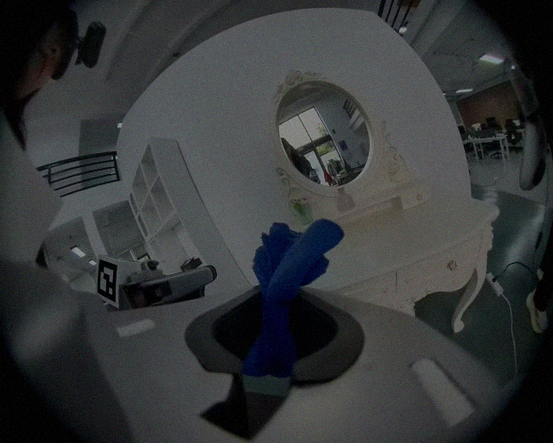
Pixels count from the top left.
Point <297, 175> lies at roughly 0.619 m from the camera.
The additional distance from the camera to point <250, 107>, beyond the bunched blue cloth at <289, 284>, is 0.511 m.
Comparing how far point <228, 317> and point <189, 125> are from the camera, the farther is point <189, 125>.
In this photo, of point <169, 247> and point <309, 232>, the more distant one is point <169, 247>.
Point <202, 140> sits 0.775 m from the camera.
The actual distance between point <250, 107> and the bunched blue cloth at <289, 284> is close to 0.875 m.
